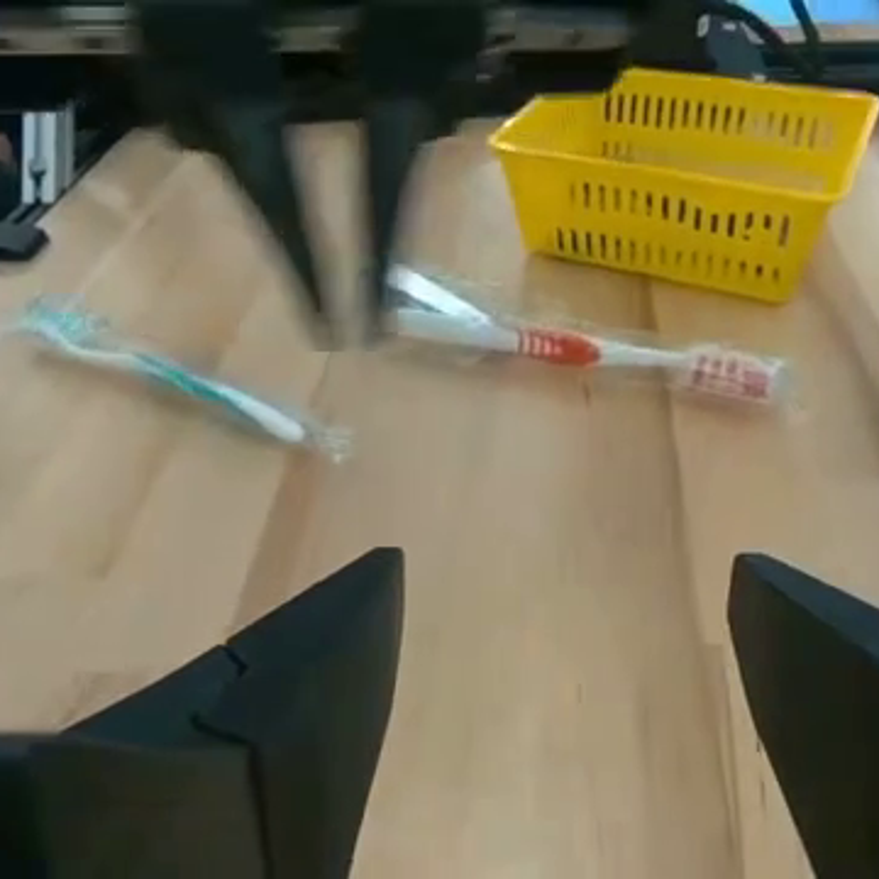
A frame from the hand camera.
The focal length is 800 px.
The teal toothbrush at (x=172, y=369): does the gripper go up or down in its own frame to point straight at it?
Down.
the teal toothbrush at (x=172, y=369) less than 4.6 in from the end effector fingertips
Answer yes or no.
No.
